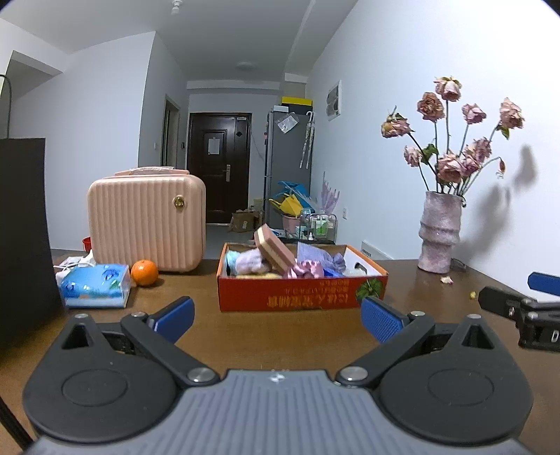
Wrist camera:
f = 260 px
Point (81, 163) sits 7.5 feet from the camera.
Point (216, 186) lies at roughly 15.6 feet from the camera.
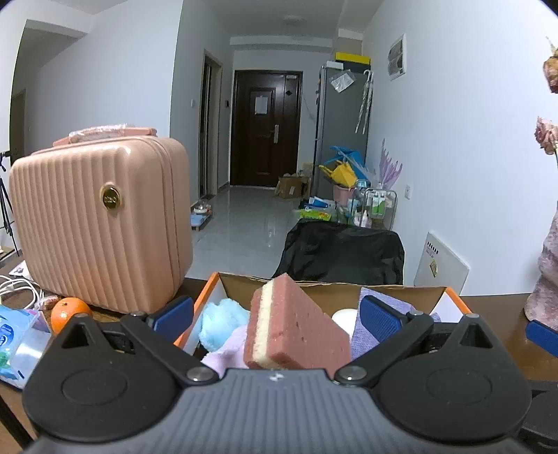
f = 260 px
Point (279, 150) sits 14.3 feet from the camera.
Point (150, 173) lies at roughly 0.8 feet from the camera.
